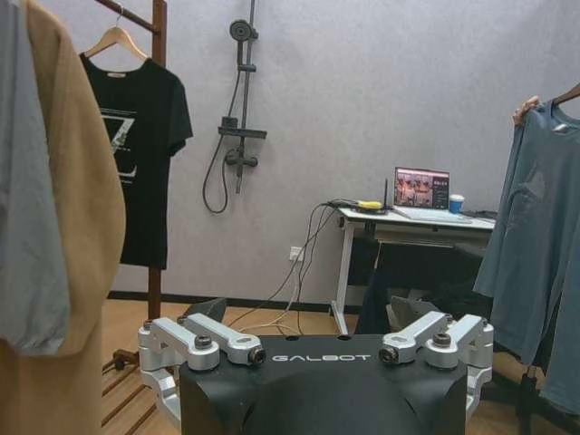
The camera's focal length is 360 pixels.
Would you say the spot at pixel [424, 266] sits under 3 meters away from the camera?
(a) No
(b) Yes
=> (b) Yes
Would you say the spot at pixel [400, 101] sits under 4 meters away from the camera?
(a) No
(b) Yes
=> (b) Yes
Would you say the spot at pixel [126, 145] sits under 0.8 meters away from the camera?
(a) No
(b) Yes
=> (a) No
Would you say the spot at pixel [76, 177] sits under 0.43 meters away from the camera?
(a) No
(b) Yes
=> (a) No
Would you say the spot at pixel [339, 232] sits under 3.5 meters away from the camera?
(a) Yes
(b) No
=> (a) Yes
